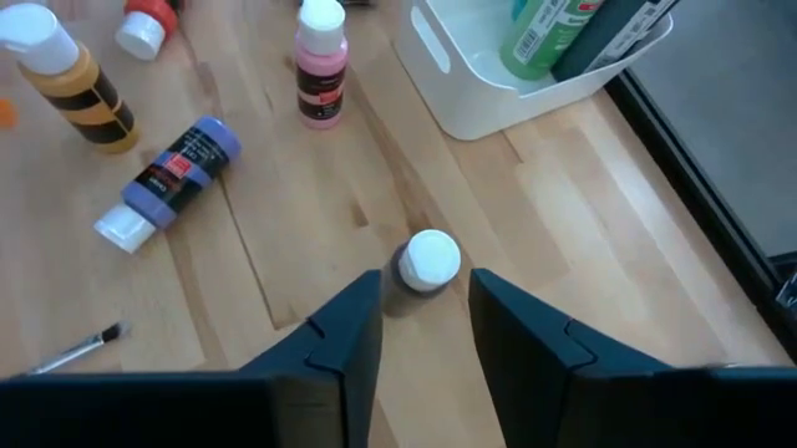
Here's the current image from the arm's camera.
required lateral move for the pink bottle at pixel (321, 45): left
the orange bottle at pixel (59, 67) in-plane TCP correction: 188 mm to the left / 56 mm up
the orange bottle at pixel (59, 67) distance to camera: 211 mm
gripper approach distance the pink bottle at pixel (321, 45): 166 mm
